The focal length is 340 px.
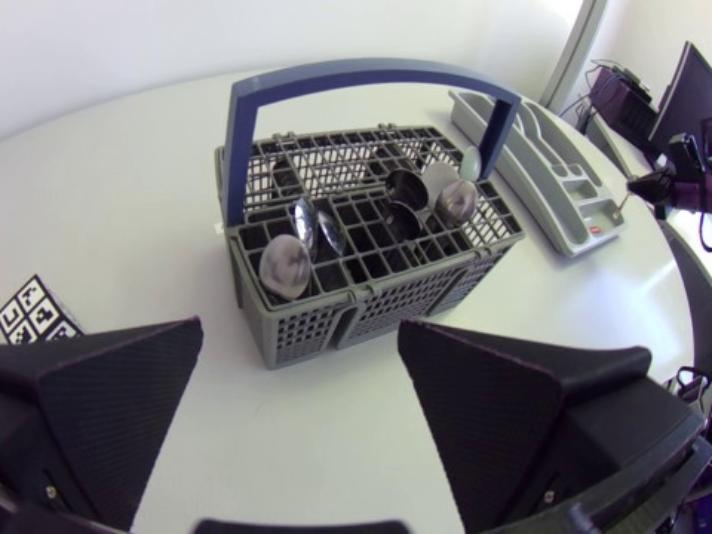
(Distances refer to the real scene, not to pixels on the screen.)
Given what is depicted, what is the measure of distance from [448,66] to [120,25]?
538 mm

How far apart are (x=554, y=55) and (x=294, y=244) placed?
4.734 feet

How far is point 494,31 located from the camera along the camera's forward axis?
0.78m

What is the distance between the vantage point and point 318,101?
1.693 ft

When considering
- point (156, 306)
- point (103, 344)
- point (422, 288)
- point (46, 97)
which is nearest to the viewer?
point (103, 344)

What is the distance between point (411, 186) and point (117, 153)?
398 mm

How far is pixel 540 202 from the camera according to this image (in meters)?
0.43

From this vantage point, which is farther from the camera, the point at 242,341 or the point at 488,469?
the point at 242,341

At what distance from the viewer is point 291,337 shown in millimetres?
217

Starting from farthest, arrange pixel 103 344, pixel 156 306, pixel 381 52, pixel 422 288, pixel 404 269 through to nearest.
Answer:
pixel 381 52 → pixel 156 306 → pixel 422 288 → pixel 404 269 → pixel 103 344

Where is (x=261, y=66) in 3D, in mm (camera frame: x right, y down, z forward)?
(-176, -401, 564)

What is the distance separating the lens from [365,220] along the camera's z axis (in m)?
0.24

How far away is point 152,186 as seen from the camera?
1.119 feet

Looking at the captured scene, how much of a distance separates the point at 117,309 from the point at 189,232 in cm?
11.2

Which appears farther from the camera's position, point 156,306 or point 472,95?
point 472,95

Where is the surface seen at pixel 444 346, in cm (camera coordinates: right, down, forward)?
(2.4, 2.1, 8.6)

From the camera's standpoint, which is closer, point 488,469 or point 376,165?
point 488,469

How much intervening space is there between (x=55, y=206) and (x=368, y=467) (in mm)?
451

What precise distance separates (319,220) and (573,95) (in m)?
1.52

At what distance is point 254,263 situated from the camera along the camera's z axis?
0.614ft

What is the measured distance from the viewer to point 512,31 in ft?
2.63

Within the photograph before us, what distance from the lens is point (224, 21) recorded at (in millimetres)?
446

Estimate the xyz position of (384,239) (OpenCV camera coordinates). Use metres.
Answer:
(0.019, -0.018, 0.221)
